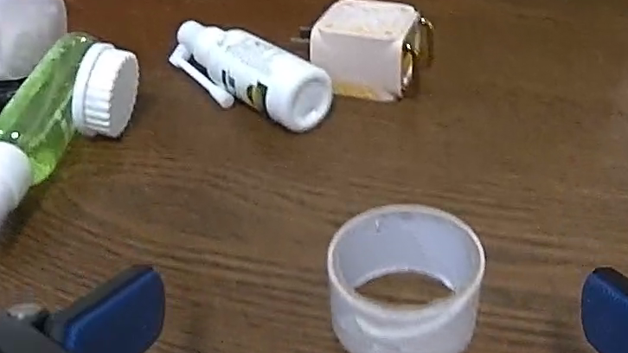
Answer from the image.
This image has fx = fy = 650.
> Looking at the picture, would you say the white tape roll at (385, 239) is left or right of the small white bottle at (232, 63)?
Right
> Compared to the small white bottle at (232, 63), which way vertically is the white tape roll at (385, 239) in the image, down or up?
Down
> is a 10 mm opening between the fingers wide enough for the small white bottle at (232, 63)? Reply YES or NO.
NO
